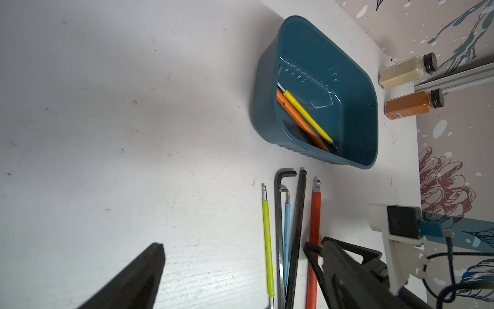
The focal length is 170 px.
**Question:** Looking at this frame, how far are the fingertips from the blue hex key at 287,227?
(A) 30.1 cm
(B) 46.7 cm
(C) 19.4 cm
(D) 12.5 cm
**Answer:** (C)

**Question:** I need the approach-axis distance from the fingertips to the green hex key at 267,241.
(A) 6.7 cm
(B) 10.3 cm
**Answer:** (B)

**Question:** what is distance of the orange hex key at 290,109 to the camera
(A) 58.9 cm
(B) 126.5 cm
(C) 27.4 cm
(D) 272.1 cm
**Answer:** (C)

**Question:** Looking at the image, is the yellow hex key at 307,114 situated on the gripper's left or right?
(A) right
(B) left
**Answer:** (A)

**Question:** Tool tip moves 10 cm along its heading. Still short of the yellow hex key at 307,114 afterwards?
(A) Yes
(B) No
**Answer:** (A)

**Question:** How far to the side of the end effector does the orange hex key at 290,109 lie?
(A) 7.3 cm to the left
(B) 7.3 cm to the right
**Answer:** (B)

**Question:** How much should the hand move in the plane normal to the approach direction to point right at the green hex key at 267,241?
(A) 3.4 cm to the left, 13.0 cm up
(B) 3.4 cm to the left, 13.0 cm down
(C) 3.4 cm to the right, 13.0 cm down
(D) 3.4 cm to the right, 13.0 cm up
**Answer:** (C)

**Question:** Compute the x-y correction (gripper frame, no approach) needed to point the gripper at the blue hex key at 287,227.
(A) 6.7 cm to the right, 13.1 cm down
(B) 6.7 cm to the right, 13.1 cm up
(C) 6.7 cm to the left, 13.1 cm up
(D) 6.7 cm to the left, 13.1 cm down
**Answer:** (A)

